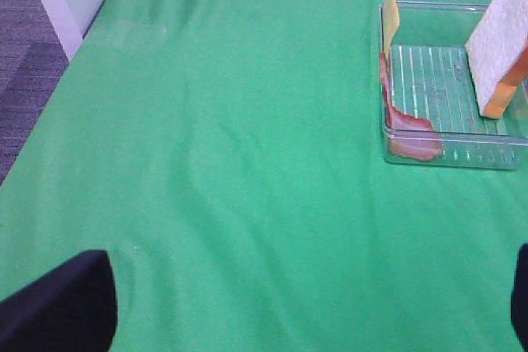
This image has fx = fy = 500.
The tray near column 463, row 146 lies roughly 14.2 in from the fingertips.
